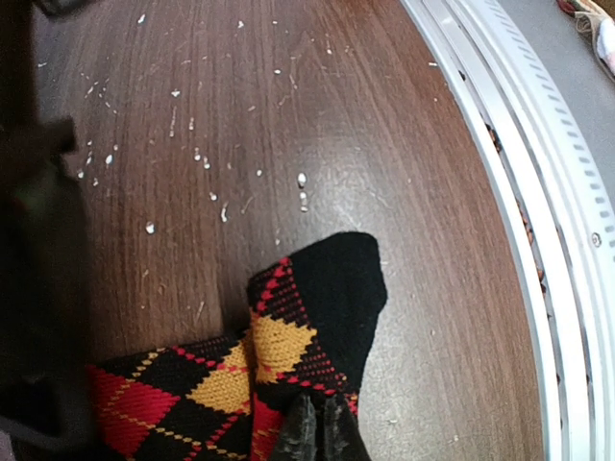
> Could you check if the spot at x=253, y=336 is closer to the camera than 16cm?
yes
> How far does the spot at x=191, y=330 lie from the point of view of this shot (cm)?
10.9cm
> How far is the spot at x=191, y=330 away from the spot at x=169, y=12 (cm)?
18.5cm
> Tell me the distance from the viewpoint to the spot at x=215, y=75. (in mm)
143mm
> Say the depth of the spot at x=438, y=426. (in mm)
115mm
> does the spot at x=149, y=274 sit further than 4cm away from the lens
yes
